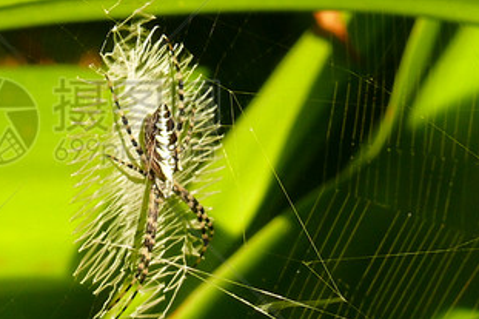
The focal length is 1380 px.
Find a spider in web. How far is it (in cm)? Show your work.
Location: (159, 170)
Edges: (116, 315), (165, 40)
Size in the image = √((165 − 116)² + (315 − 40)²) = 279 px
Physical size ≈ 4.3 cm
Distance = focal length × physical size / size in the image = 1380 × 4.3 / 279 = 21.3 cm
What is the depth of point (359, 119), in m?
0.18
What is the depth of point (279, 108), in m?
0.19
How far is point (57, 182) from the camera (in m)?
0.18
